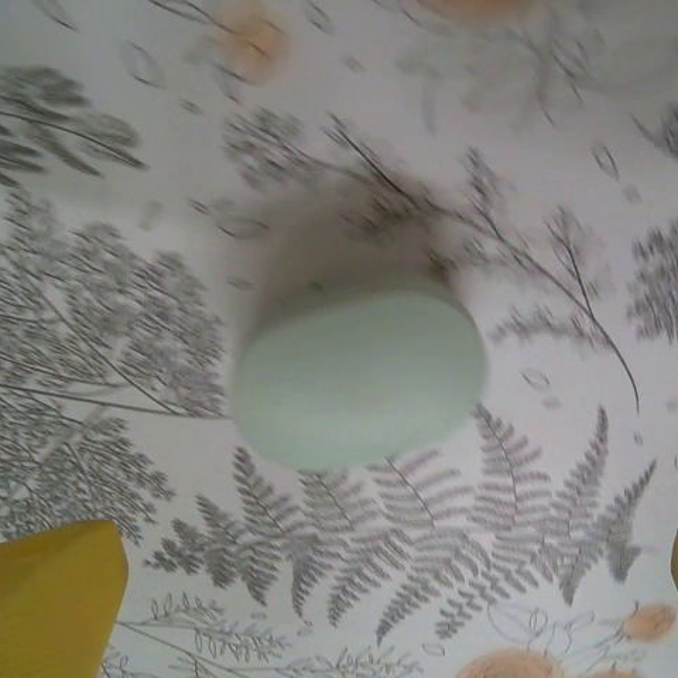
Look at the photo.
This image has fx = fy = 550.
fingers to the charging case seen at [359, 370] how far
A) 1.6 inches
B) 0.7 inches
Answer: A
